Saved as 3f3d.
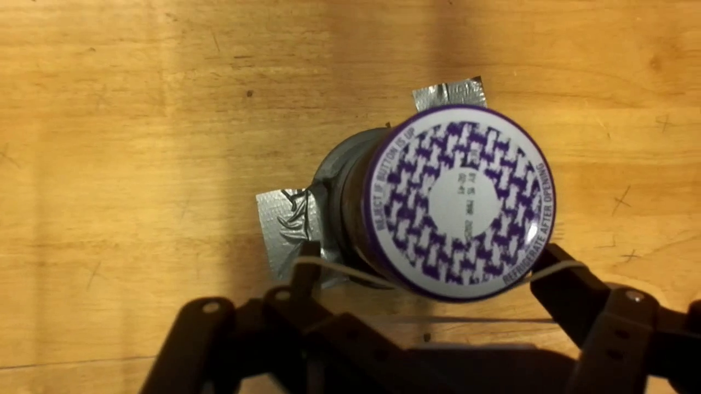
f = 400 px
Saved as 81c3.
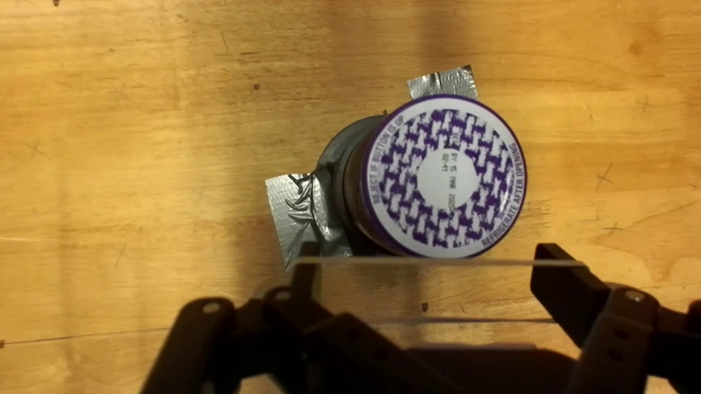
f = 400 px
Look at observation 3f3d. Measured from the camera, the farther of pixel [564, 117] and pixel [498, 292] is pixel [564, 117].
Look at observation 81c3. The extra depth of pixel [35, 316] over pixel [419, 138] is 4.7 inches.
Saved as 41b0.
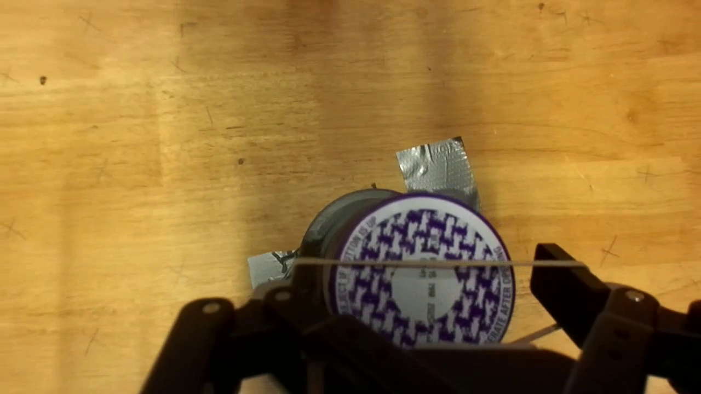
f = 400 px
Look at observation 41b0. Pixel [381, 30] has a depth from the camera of 11.4 inches.
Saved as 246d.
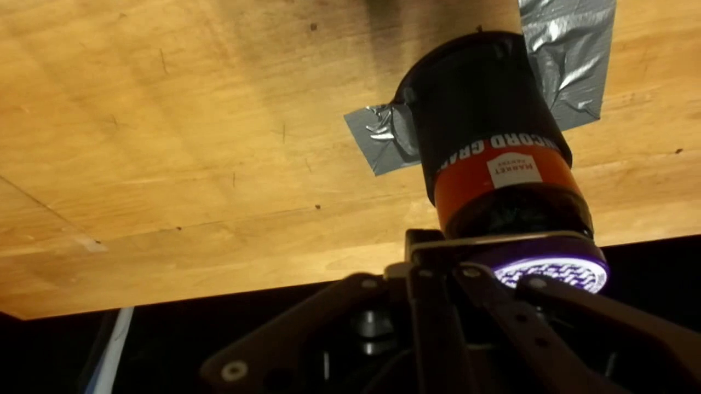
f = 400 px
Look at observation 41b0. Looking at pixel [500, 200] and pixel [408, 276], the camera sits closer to pixel [408, 276].
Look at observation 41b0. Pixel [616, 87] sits 11.8 inches from the camera.
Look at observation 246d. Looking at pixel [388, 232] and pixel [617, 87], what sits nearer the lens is pixel [617, 87].
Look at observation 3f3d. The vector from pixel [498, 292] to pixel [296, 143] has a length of 6.7 inches.
